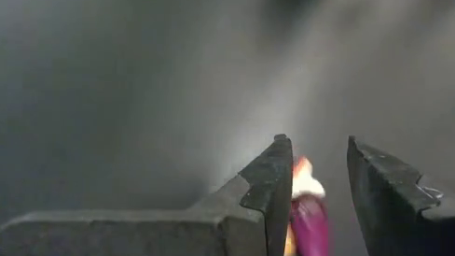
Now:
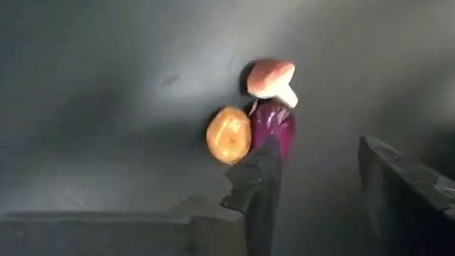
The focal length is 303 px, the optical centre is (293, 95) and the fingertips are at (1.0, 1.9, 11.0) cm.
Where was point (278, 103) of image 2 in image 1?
[307, 194]
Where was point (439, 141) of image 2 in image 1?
out of view
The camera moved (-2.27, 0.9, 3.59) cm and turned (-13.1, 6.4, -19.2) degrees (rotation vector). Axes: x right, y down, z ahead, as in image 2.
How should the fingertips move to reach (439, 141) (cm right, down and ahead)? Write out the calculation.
Same point in image 1: out of view, so can't triangulate
Depth by eye ≈ 27.5 cm
Right of the camera ≈ 13.4 cm
Down from the camera ≈ 4.2 cm
From the fingertips = (right, down, depth) - fingertips = (13.4, 4.2, 27.5) - (1.0, 1.9, 11.0) = (12.4, 2.3, 16.5) cm
Would closing now pinch that exact spot? no
